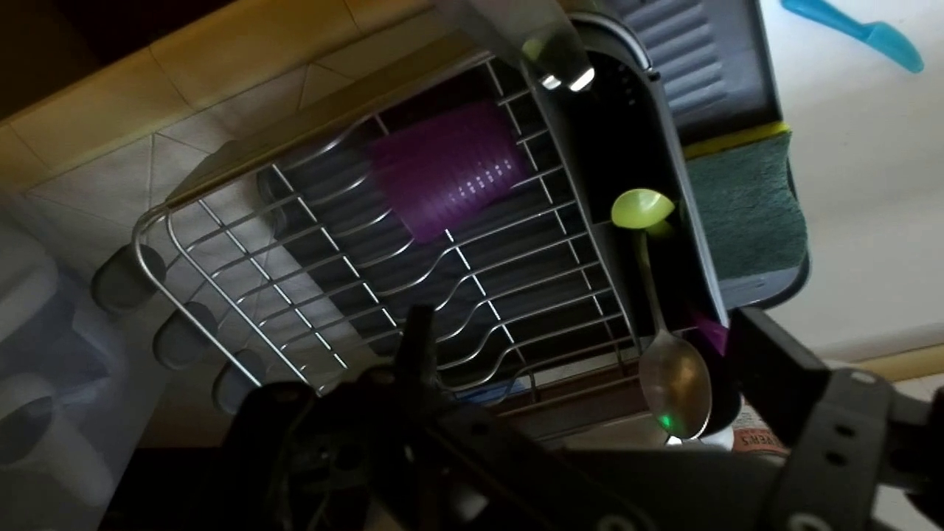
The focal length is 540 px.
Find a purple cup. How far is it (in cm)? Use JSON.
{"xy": [450, 173], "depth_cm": 33.2}
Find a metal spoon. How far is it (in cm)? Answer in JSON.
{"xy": [675, 383], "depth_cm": 33.5}
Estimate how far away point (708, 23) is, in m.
0.335
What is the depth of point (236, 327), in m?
0.459
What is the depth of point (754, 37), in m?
0.337
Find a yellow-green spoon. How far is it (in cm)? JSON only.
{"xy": [641, 209], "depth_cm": 29.1}
